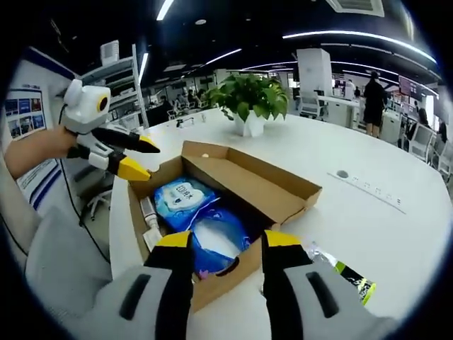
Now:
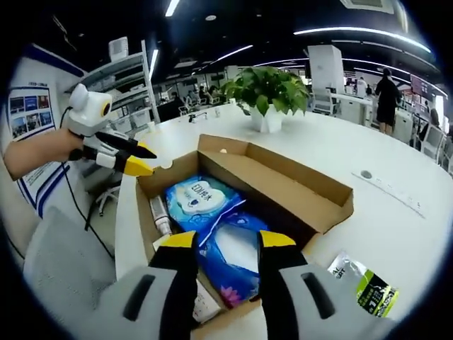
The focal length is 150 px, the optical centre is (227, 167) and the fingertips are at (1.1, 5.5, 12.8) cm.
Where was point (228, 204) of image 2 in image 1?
[206, 201]
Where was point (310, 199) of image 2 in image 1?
[278, 196]
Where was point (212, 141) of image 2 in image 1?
[195, 147]
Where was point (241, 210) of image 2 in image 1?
[217, 206]
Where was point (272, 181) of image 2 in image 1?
[245, 182]
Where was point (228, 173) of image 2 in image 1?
[207, 175]
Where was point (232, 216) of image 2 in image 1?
[209, 211]
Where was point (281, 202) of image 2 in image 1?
[248, 199]
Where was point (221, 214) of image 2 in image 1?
[199, 209]
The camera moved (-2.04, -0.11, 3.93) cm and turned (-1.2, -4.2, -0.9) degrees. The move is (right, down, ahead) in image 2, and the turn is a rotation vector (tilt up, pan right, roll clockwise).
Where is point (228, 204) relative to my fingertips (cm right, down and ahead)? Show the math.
In image 1: (206, 201)
Lens distortion: too large to triangulate
Depth ≈ 20.8 cm
Right of the camera ≈ 0.3 cm
Down from the camera ≈ 5.2 cm
Offset = (right, down, depth) − fingertips = (0.3, 5.2, 20.8) − (1.1, 5.5, 12.8) = (-0.8, -0.3, 8.0) cm
If I closed now, would that point be between the fingertips? no
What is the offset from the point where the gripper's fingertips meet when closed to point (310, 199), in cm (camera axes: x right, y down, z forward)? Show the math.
In image 1: (278, 196)
Lens distortion: too large to triangulate
Depth ≈ 20.6 cm
Right of the camera ≈ 13.1 cm
Down from the camera ≈ 5.1 cm
Offset = (right, down, depth) − fingertips = (13.1, 5.1, 20.6) − (1.1, 5.5, 12.8) = (12.0, -0.4, 7.8) cm
If I closed now, would that point be between the fingertips? no
